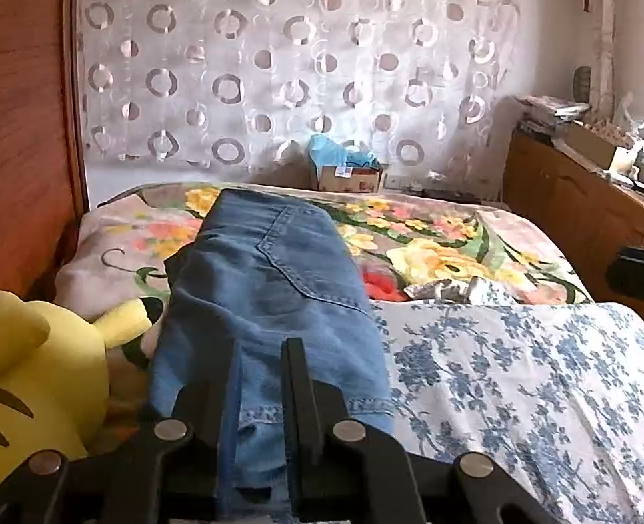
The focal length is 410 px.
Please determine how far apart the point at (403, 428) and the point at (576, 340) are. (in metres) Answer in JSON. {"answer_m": 0.31}
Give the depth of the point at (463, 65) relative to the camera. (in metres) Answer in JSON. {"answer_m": 1.90}
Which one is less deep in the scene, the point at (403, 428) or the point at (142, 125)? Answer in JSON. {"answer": "point at (403, 428)"}
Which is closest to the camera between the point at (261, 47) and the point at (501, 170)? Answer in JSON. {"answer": "point at (261, 47)"}
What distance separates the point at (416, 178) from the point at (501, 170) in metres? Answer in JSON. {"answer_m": 0.55}
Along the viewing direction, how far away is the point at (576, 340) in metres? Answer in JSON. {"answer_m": 0.47}
